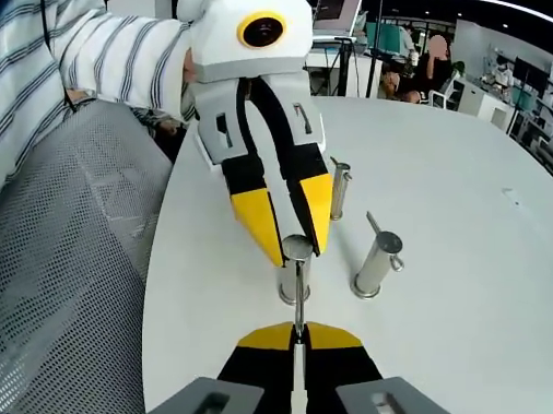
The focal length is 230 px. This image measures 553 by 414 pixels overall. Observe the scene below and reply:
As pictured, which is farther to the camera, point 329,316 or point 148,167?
point 148,167

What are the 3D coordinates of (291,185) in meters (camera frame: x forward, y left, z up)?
(0.144, -0.009, 0.014)

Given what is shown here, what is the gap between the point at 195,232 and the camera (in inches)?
9.27

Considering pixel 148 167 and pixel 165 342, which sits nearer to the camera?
pixel 165 342

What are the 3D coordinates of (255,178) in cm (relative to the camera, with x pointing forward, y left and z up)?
(12.9, 1.2, 1.6)

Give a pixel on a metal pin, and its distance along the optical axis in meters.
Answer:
(298,264), 0.132 meters

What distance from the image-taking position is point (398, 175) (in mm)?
304

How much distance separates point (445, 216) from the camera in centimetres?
24.0

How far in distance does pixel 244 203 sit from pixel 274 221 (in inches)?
0.77

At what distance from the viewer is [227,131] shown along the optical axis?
0.436 feet

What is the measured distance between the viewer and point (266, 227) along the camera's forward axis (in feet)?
0.42

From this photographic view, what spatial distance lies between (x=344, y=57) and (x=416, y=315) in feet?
2.89

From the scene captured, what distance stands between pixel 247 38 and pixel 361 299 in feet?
0.67

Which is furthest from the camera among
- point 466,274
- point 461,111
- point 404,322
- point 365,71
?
point 461,111

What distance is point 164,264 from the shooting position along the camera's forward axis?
205 millimetres

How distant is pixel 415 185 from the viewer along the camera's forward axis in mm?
287

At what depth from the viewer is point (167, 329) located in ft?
0.52

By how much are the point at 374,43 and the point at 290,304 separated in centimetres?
199.4
